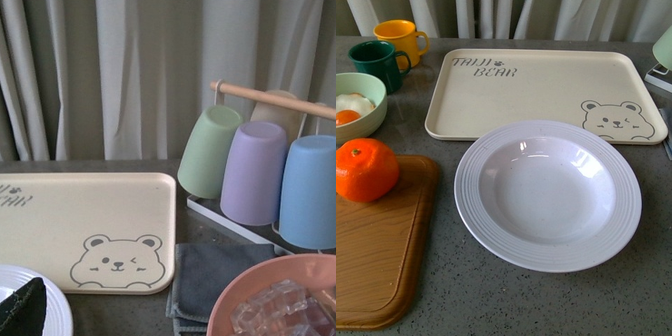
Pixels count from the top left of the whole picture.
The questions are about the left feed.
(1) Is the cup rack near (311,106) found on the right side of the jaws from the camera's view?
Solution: Yes
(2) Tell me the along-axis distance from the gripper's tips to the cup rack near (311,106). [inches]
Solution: 14.2in
